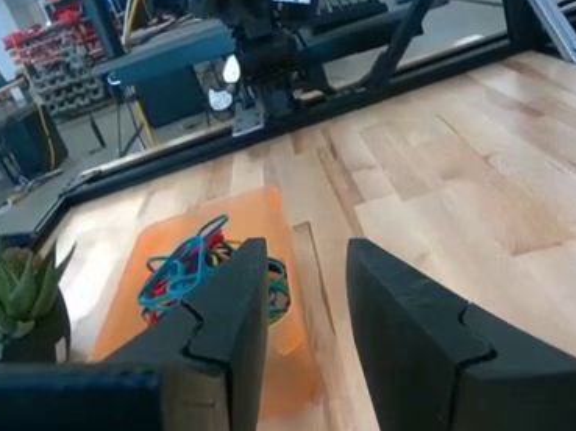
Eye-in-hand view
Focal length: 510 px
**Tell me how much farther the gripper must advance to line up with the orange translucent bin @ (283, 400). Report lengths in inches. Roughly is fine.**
4in more.

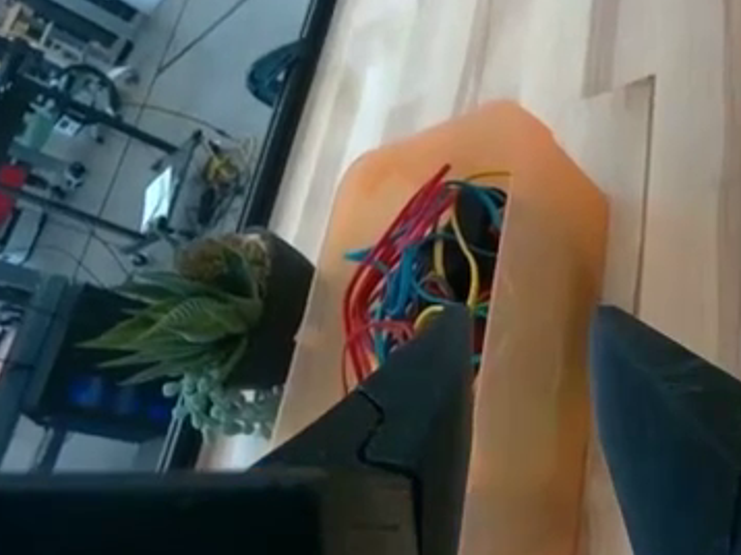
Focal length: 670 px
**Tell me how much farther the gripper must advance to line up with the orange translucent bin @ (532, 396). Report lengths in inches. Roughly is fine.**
4in more.

